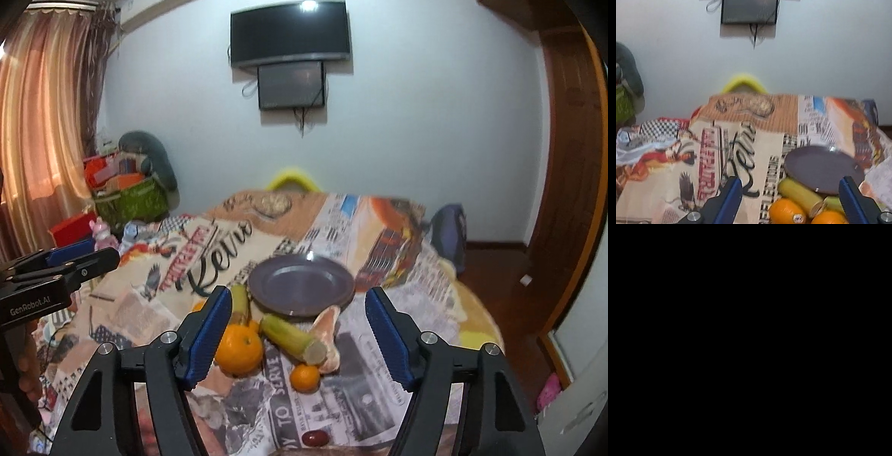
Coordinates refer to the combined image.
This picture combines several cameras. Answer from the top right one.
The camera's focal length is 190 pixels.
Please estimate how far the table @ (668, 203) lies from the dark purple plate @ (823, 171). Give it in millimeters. 346 millimeters
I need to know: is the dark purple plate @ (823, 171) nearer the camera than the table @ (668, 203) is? no
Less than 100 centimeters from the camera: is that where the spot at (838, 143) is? yes
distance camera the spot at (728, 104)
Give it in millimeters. 667 millimeters
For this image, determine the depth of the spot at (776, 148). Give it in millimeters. 499 millimeters
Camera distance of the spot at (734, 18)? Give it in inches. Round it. 47 inches
